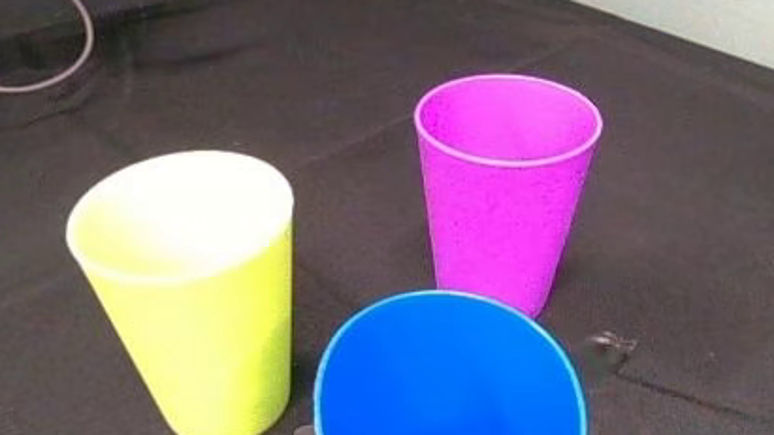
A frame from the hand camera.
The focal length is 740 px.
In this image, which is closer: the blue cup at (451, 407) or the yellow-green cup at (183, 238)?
blue cup
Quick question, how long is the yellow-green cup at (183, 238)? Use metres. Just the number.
0.091
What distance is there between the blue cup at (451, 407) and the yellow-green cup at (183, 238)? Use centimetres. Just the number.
10.9
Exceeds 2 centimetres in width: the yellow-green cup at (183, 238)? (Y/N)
Y
